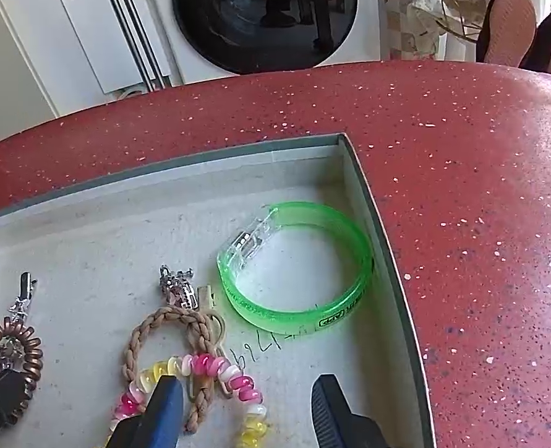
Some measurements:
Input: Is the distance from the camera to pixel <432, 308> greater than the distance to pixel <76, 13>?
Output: nope
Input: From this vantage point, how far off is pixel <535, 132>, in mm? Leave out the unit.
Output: 262
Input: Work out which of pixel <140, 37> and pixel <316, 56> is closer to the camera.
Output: pixel <140, 37>
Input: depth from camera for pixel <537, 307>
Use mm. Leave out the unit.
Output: 162
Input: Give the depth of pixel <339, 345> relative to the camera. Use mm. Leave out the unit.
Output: 160
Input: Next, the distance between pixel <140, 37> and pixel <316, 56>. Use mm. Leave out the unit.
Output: 504
